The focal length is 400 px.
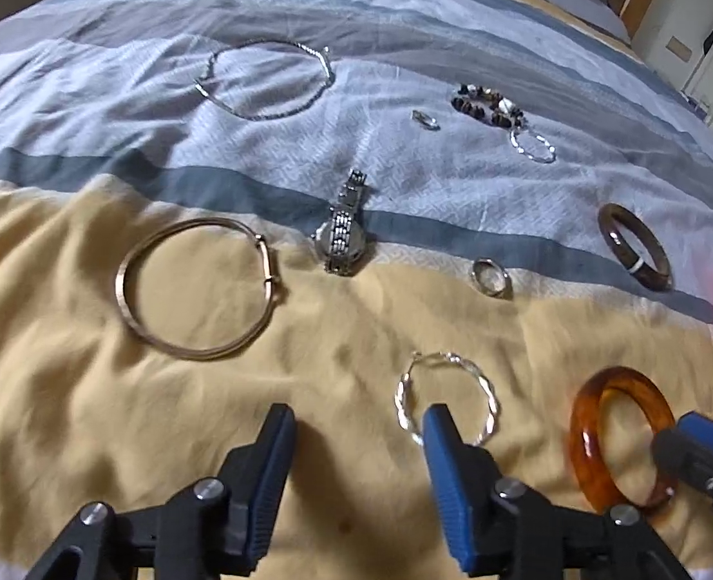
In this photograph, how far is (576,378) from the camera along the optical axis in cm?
15.3

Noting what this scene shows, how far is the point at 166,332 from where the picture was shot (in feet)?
0.45

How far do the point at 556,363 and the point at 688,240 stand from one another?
0.27m

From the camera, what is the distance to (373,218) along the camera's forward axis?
7.55 inches

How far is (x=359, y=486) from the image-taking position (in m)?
0.11

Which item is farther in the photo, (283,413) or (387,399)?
(387,399)

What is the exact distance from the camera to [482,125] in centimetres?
27.2

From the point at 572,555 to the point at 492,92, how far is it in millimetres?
346

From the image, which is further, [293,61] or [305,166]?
[293,61]

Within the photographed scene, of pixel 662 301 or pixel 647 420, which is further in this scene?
pixel 662 301

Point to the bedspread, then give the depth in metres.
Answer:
(43, 327), 0.124 metres

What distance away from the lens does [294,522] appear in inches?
4.12

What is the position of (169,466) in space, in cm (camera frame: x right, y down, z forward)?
(-6.0, 5.6, 10.8)

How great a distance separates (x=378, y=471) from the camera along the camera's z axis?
11.6cm

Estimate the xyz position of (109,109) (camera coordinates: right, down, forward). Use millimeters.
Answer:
(-156, -116, 196)

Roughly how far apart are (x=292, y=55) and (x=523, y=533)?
34.1cm

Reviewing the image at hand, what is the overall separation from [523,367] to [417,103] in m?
0.21

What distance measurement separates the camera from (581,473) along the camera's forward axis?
12.5cm
